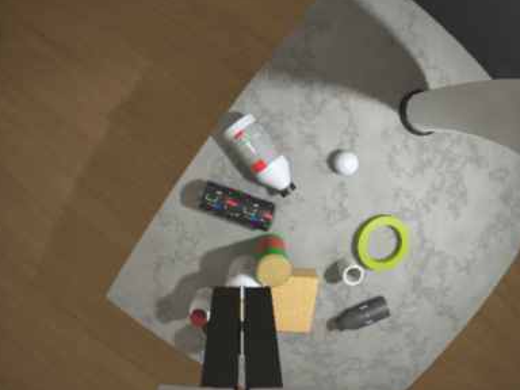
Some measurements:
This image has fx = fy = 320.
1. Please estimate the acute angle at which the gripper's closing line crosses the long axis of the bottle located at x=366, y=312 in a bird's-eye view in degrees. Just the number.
22
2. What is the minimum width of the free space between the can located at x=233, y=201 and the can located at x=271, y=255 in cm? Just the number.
1
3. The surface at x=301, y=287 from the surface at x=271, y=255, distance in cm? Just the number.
13
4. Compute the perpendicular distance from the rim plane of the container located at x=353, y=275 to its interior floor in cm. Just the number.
6
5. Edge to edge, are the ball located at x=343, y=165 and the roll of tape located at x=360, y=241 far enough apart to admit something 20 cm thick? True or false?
False
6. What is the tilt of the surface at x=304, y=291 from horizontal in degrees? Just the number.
0
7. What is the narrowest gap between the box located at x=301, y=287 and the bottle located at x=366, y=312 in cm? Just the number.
5
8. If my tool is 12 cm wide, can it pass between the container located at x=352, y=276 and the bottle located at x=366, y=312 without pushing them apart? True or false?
False
